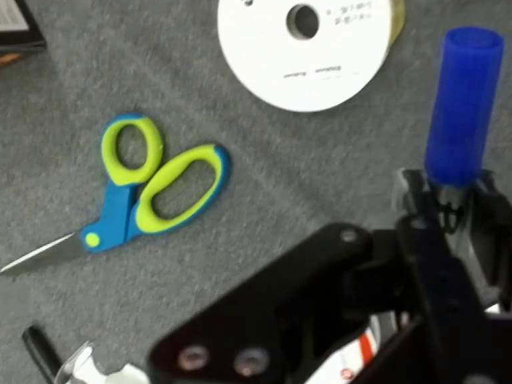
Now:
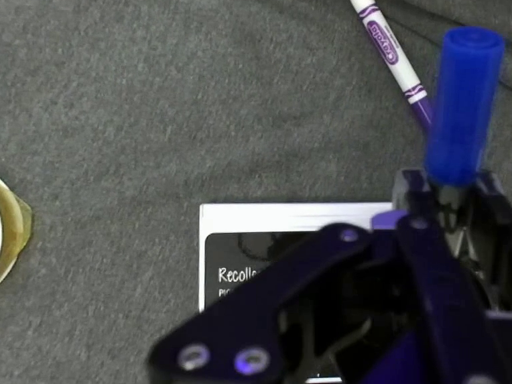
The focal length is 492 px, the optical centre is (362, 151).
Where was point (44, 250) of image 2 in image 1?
[418, 39]
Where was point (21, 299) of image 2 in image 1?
[397, 95]
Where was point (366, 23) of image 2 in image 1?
out of view
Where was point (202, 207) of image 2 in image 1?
out of view
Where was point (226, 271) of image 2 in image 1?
out of view
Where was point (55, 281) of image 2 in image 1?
[432, 75]
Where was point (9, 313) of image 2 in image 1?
[384, 111]
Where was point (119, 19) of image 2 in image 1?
out of view
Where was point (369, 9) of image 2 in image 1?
out of view
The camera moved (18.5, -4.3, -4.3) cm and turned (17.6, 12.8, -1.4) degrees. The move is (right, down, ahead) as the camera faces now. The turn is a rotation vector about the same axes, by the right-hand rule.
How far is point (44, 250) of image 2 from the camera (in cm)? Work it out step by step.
Same point in image 1: (418, 39)
Lens distortion: small
Without the rotation = (418, 39) rotated by (-17.6, -12.8, 1.4) degrees = (308, 193)
Shift in x = 308 - 44 = 264 px
Pixels from centre = 308 - 362 = -54 px
Depth = (focal length * move right - pixels from centre * move ahead) / shift = (492 * 18.5 - (-54) * (-4.3)) / 264 = (9102 - 232.2) / 264 = 8869.8 / 264 = 33.6 cm
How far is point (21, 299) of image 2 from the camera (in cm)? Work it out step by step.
Same point in image 1: (397, 95)
Lens distortion: small
Without the rotation = (397, 95) rotated by (-17.6, -12.8, 1.4) degrees = (285, 248)
Shift in x = 285 - 21 = 264 px
Pixels from centre = 285 - 362 = -77 px
Depth = (focal length * move right - pixels from centre * move ahead) / shift = (492 * 18.5 - (-77) * (-4.3)) / 264 = (9102 - 331.1) / 264 = 8770.9 / 264 = 33.2 cm
